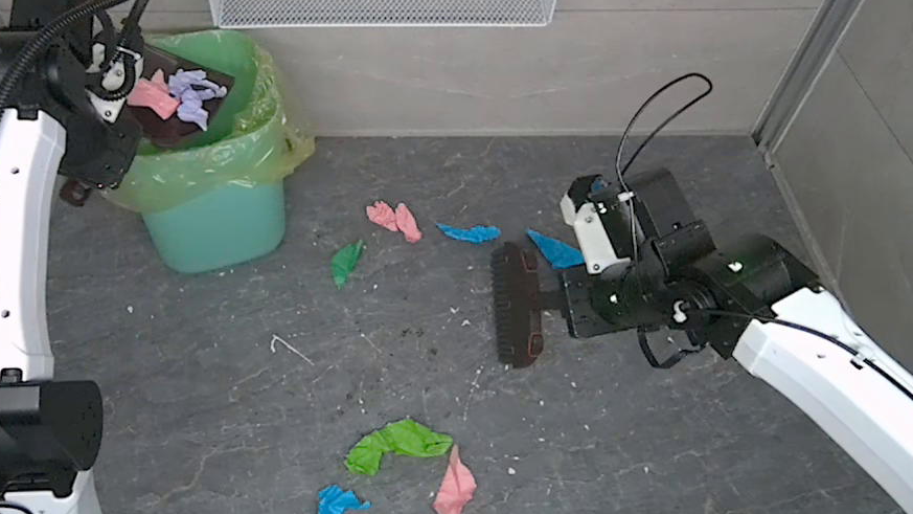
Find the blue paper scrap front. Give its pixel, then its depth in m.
(334, 501), 0.852 m
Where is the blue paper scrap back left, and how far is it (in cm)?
(477, 233), 110.1 cm
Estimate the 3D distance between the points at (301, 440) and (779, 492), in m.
0.557
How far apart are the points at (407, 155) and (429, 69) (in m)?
0.140
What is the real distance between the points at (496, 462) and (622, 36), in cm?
62.9
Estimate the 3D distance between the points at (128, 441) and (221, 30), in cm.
52.3
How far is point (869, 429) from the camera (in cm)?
46.6
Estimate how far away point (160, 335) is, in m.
1.014
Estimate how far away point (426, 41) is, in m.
1.142
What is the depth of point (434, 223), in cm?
112.4
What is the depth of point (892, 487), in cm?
46.5
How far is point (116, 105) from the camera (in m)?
0.691
